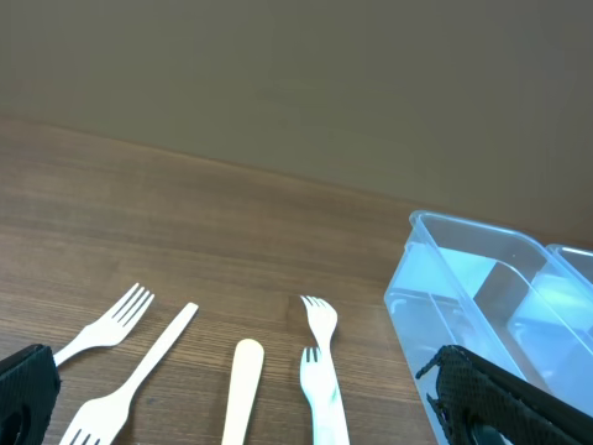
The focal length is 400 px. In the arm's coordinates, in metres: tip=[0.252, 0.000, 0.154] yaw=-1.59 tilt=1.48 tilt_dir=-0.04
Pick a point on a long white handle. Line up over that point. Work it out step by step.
Long white handle: at (176, 328)
Going straight down, the gripper lands: below the image
Error right in the image ≈ -0.021 m
Error up in the image ≈ 0.166 m
Image right, in the arm's axes = (cos(yaw), sin(yaw)) = (cos(-1.59), sin(-1.59)) = (-0.019, -1.000)
Image up, in the arm's axes = (-sin(yaw), cos(yaw)) = (1.000, -0.019)
Move = error right · image right + error up · image up = -0.021 · (-0.019, -1.000) + 0.166 · (1.000, -0.019) = (0.166, 0.018) m
Goal = tip + move = (0.252, 0.000) + (0.166, 0.018) = (0.418, 0.018) m
Length of the move = √(0.166² + 0.018²) = 0.167 m
Already lined up (within 0.02 m)? 0.167 ≥ 0.02, so no
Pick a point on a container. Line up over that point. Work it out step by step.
Container: at (486, 296)
Going straight down, the gripper lands: below the image
Error right in the image ≈ 0.286 m
Error up in the image ≈ 0.255 m
Image right, in the arm's axes = (cos(yaw), sin(yaw)) = (cos(-1.59), sin(-1.59)) = (-0.019, -1.000)
Image up, in the arm's axes = (-sin(yaw), cos(yaw)) = (1.000, -0.019)
Move = error right · image right + error up · image up = 0.286 · (-0.019, -1.000) + 0.255 · (1.000, -0.019) = (0.250, -0.291) m
Goal = tip + move = (0.252, 0.000) + (0.250, -0.291) = (0.502, -0.291) m
Length of the move = √(0.250² + (-0.291)²) = 0.384 m
Already lined up (within 0.02 m)? 0.384 ≥ 0.02, so no
